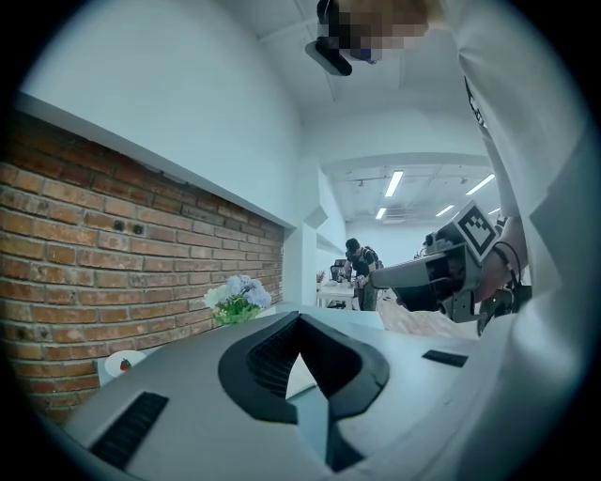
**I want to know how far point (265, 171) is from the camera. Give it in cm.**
82 cm.

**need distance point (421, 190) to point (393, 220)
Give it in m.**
1.76 m.

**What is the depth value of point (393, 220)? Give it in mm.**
4984 mm.

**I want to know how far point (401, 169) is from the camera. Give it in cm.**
238 cm.

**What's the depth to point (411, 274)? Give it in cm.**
15 cm.

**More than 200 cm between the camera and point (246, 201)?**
No.

